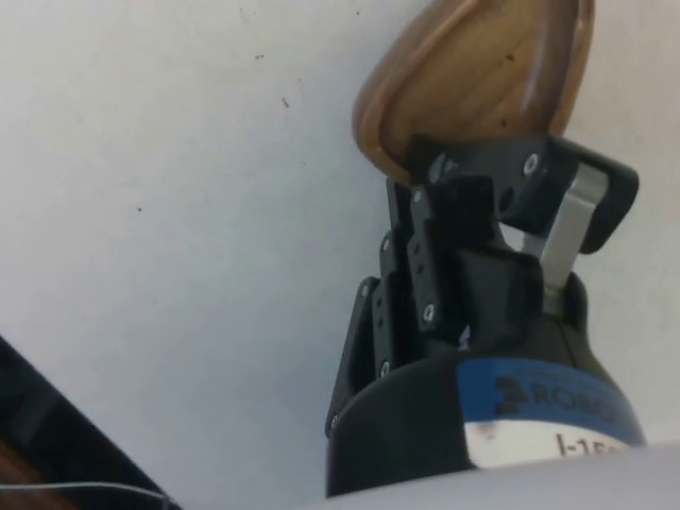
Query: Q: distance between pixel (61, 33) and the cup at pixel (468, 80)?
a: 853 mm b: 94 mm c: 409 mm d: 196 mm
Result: d: 196 mm
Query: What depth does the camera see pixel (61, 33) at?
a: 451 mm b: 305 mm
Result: b: 305 mm
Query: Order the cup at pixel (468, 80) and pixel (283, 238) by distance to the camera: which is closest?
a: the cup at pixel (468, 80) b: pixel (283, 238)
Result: a: the cup at pixel (468, 80)
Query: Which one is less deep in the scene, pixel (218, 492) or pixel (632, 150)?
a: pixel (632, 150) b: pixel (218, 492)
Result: a: pixel (632, 150)
